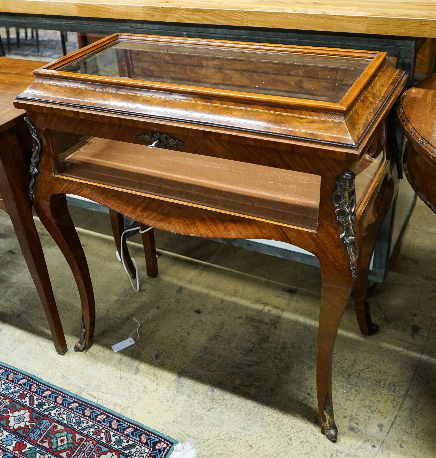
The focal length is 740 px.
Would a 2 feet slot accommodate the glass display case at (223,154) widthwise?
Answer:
no
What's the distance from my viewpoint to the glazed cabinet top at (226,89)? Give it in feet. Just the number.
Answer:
4.6
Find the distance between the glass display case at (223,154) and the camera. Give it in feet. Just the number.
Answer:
4.5
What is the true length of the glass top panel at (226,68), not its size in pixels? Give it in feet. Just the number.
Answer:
2.0
